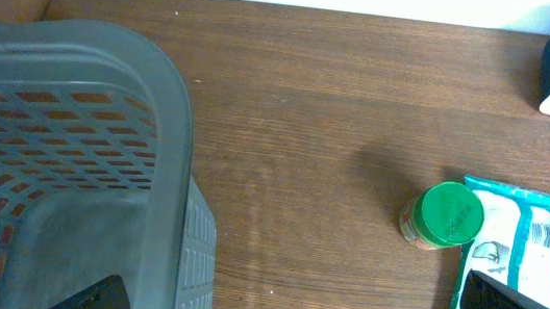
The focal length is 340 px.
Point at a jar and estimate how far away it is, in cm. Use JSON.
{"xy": [440, 221], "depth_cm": 35.2}
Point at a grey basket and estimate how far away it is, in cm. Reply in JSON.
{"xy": [85, 209], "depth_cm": 41.4}
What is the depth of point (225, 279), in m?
0.412
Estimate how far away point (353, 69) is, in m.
0.499
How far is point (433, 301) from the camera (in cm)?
40.6
